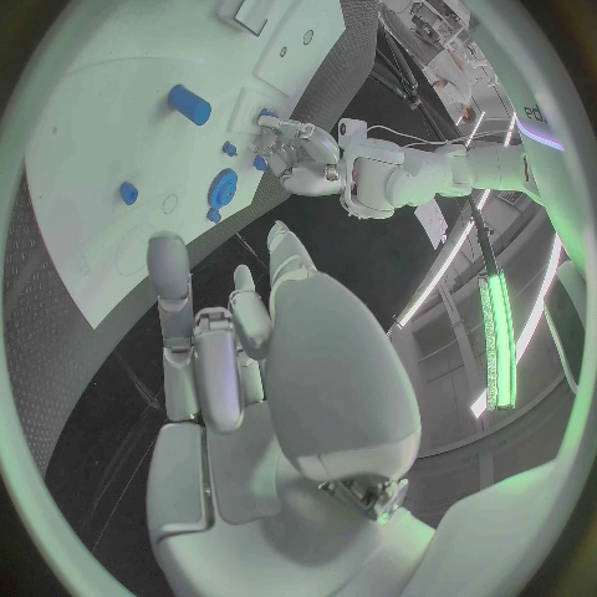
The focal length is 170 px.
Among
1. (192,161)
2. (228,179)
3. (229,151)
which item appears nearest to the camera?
(192,161)

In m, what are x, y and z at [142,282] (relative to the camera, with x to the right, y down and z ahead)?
(-0.230, -0.019, 0.194)

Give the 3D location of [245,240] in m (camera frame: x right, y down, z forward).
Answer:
(-0.312, -0.307, 1.061)

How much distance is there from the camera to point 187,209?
0.204 meters

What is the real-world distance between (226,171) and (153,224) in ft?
0.428

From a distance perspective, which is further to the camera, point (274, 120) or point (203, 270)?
point (203, 270)

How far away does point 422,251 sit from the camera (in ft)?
3.112

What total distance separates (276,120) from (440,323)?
117.97 inches

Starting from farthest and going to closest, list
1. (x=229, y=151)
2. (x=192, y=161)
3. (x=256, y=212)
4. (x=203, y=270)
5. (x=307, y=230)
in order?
(x=307, y=230) → (x=203, y=270) → (x=256, y=212) → (x=229, y=151) → (x=192, y=161)

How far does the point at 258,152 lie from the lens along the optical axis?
0.256 m

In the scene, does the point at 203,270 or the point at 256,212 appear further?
the point at 203,270

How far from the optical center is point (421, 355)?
2.091 m

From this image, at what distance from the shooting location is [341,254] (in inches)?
40.26

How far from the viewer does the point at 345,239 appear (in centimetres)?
99.8

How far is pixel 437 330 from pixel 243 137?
2.997 metres

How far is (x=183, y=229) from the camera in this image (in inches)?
8.80

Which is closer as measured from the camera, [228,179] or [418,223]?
[228,179]

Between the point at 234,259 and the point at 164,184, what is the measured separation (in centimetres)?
90.6

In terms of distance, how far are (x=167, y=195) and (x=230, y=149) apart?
0.099 metres

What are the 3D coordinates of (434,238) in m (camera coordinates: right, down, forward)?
(1.011, -0.344, 0.909)

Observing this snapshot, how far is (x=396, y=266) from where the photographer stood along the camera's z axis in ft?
3.268

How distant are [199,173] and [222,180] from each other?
0.046 metres

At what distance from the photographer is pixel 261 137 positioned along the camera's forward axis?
0.242 metres
